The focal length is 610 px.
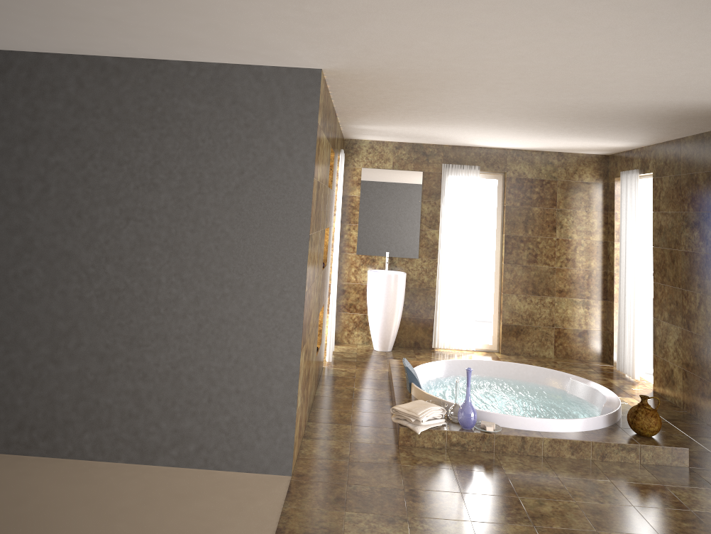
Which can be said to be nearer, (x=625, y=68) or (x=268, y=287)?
(x=625, y=68)

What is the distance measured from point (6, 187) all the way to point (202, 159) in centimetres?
127

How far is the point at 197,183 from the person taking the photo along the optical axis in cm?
391

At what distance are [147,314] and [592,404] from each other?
3.86 m

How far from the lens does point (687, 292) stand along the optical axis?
5.83m

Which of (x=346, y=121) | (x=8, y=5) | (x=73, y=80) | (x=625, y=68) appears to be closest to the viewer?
(x=8, y=5)

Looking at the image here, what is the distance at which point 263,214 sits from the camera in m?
3.92

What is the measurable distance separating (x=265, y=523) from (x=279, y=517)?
0.33 ft

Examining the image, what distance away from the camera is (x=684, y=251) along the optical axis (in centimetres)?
585

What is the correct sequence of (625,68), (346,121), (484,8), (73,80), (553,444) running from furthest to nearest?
(346,121)
(553,444)
(73,80)
(625,68)
(484,8)

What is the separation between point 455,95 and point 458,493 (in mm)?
2591

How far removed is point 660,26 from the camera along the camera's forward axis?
8.46 feet

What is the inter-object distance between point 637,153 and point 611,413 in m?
3.17

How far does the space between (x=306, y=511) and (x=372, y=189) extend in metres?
4.64

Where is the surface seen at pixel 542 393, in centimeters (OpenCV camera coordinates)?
(168, 111, 592)

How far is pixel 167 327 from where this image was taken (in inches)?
157

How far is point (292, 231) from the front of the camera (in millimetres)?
3925

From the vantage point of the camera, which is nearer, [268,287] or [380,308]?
[268,287]

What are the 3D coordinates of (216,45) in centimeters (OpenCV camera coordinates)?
(-82, -127, 339)

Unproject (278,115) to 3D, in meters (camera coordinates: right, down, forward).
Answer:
(-0.50, -0.96, 3.86)

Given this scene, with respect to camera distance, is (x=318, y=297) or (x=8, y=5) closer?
(x=8, y=5)

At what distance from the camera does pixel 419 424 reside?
4.63 m

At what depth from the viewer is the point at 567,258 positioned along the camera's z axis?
25.3ft
